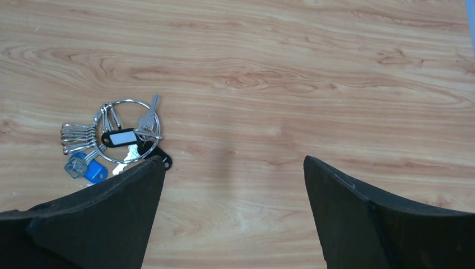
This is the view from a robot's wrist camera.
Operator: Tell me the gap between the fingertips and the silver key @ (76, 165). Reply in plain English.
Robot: 23 centimetres away.
